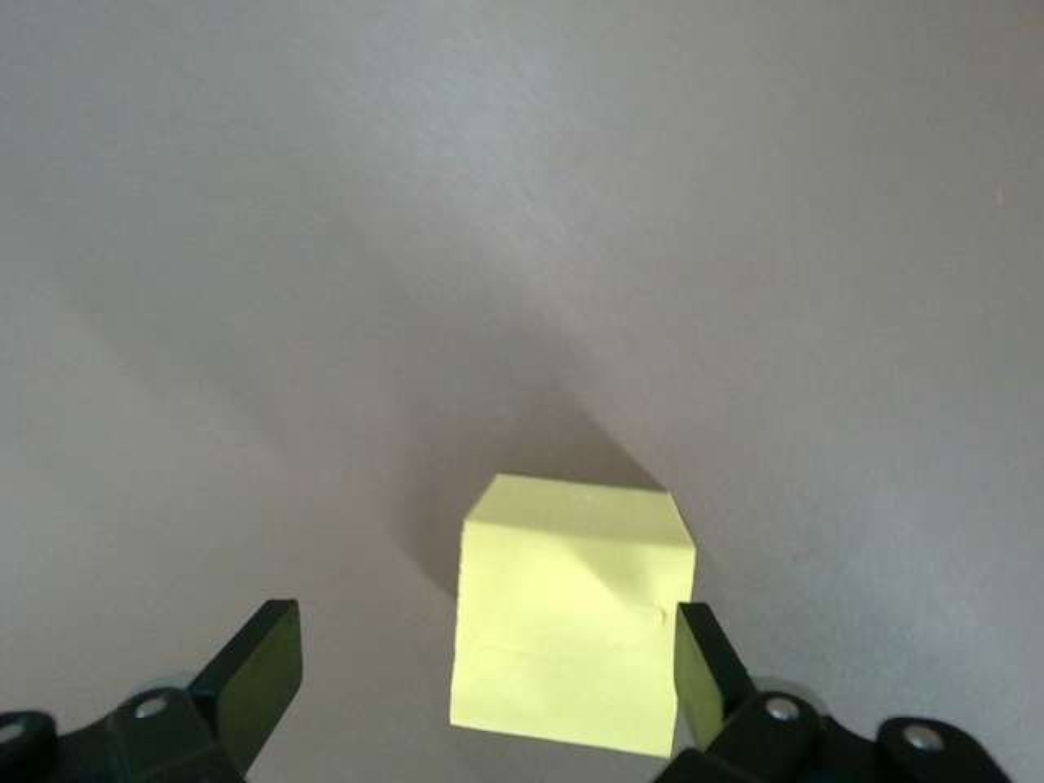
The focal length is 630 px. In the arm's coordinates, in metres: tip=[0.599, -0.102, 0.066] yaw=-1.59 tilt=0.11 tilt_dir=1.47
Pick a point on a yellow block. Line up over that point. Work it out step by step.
Yellow block: at (575, 570)
Where the gripper would land: (491, 626)
Offset right in the picture: about 0.023 m
Offset up in the picture: about 0.015 m
Picture right, in the arm's axes = (cos(yaw), sin(yaw)) = (cos(-1.59), sin(-1.59)) = (-0.019, -1.000)
Picture up, in the arm's axes = (-sin(yaw), cos(yaw)) = (1.000, -0.019)
Move = offset right * picture right + offset up * picture up = 0.023 * (-0.019, -1.000) + 0.015 * (1.000, -0.019) = (0.015, -0.023) m
Target = tip + move = (0.599, -0.102) + (0.015, -0.023) = (0.614, -0.125) m
Distance to move = sqrt(0.015^2 + (-0.023)^2) = 0.027 m
Lined up before moving (within 0.02 m)? 0.027 >= 0.02, so no
